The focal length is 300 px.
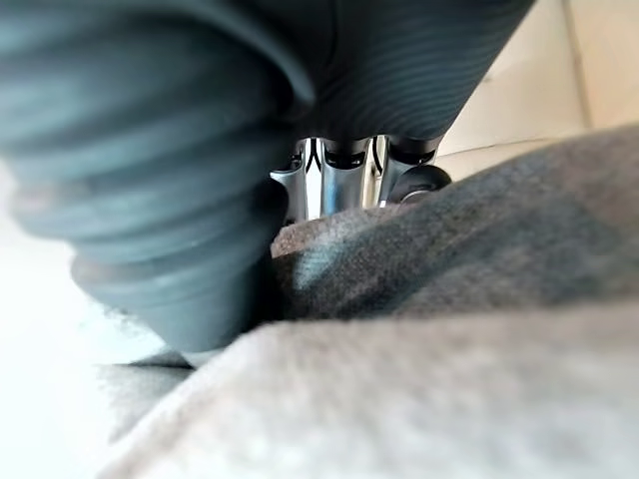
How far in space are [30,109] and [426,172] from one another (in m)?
0.123

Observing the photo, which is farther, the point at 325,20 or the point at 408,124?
the point at 408,124

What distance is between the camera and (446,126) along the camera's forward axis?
0.087 meters

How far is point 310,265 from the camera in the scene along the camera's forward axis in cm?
7.6

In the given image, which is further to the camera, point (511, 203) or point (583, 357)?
point (511, 203)

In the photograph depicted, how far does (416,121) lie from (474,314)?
5.1 centimetres

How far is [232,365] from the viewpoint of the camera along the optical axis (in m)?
0.062

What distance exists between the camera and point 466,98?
0.081 meters

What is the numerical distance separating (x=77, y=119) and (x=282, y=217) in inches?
1.38

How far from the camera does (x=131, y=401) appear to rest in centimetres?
6.8

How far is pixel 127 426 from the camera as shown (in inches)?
2.51

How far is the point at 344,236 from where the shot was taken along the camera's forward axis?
77 mm

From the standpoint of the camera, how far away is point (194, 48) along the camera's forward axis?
0.128 feet

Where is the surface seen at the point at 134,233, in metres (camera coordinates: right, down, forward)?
(-0.027, -0.003, 0.046)

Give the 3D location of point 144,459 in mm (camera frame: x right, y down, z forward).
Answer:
(-31, 39, 56)

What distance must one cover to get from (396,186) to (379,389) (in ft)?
0.343

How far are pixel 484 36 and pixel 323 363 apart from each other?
0.072m

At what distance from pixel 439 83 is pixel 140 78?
61 millimetres

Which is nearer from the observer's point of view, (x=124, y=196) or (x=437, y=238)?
(x=124, y=196)

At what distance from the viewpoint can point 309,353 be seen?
6.0 cm

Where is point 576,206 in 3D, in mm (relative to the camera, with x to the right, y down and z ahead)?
(54, -9, 61)
